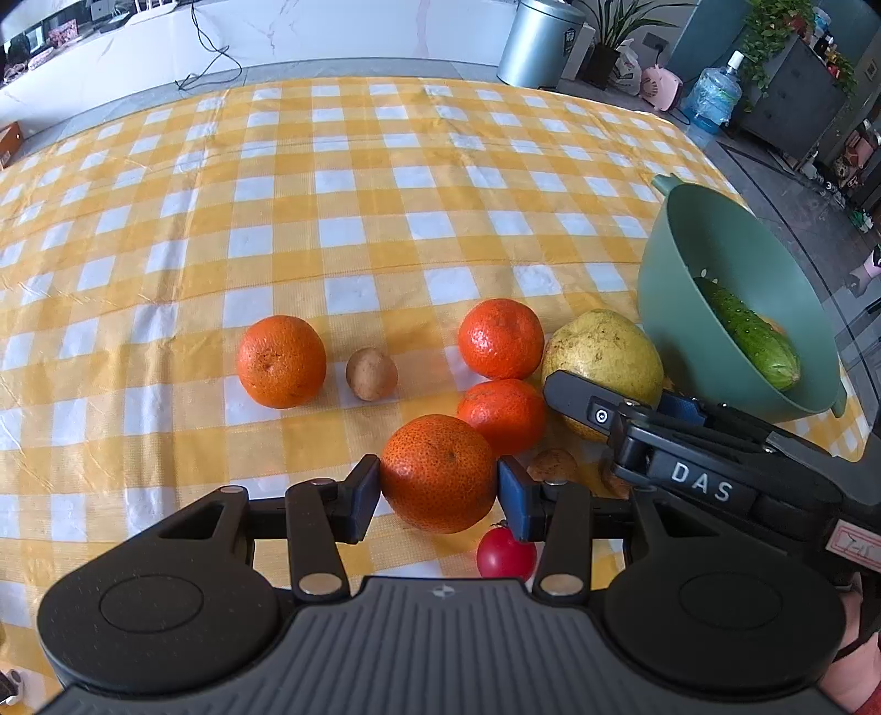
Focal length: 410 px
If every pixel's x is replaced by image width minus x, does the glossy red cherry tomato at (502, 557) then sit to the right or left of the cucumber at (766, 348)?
Right.

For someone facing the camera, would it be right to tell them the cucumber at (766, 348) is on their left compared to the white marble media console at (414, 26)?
Yes.

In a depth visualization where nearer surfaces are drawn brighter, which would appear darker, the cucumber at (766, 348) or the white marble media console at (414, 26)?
The white marble media console.

